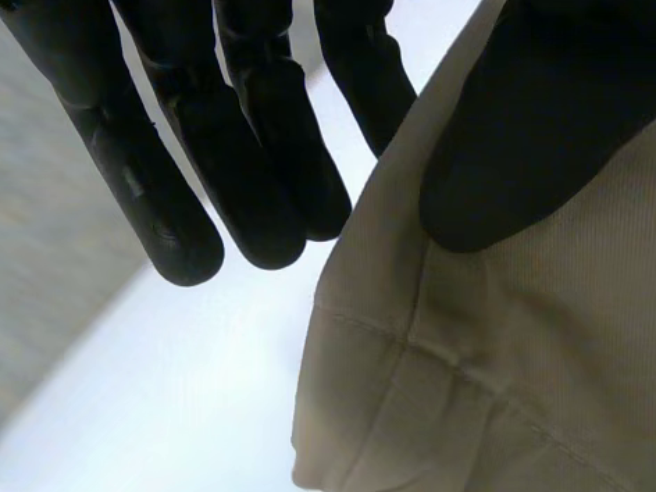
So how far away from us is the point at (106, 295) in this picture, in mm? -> 610 mm or so.
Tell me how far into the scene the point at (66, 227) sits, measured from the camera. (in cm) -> I'd say 57.0 cm.
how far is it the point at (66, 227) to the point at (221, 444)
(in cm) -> That's roughly 32.2 cm.
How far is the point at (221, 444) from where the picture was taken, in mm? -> Estimated at 371 mm.
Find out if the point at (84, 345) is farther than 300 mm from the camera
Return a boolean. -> True
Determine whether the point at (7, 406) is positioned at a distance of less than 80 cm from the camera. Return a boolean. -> True
